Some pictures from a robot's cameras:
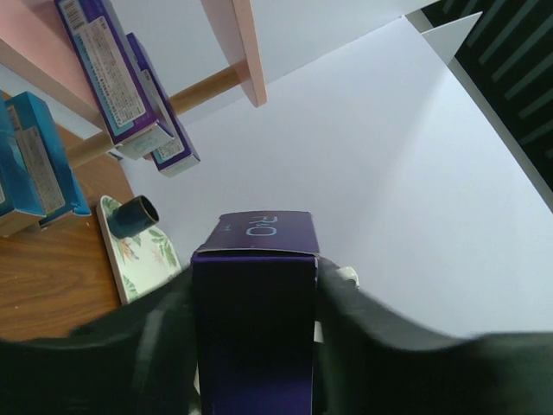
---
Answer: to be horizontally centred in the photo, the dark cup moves right.
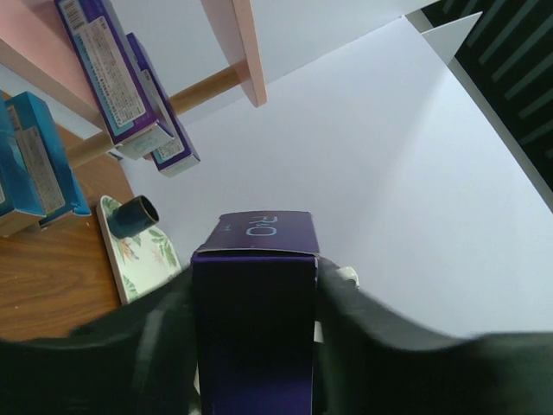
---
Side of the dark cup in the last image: left.
